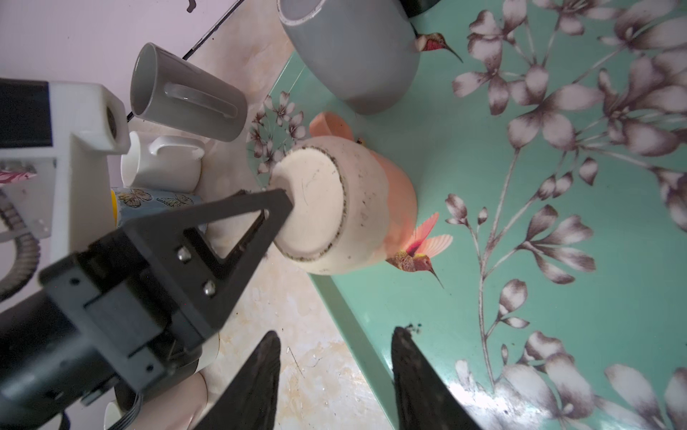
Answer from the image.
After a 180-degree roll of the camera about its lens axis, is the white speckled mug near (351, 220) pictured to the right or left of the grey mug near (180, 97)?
Left
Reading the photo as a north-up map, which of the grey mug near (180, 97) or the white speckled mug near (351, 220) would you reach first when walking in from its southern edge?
The white speckled mug
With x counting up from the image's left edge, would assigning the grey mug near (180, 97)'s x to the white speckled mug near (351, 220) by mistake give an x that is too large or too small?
Too small
